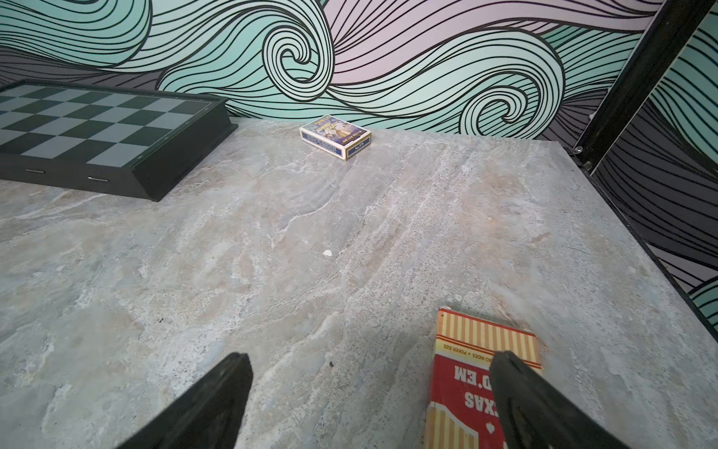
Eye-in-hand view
Test item: indicate whether the red card box at pixel (462, 350) is located left or right of the gripper.
Answer: right
how far forward along the gripper's axis is the red card box at pixel (462, 350) relative to the finger tips
Roughly is fine. Write numbers in words.
Answer: five centimetres
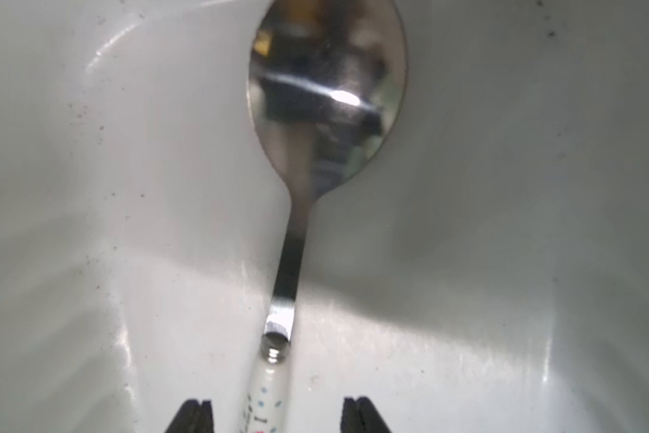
Test item: indicate whether the spoon at pixel (327, 82) is located left or right of the gripper.
Answer: right
how far forward along the gripper's axis is the spoon at pixel (327, 82) relative to the finger tips
Roughly is fine. Write numbers in words.
Answer: three centimetres
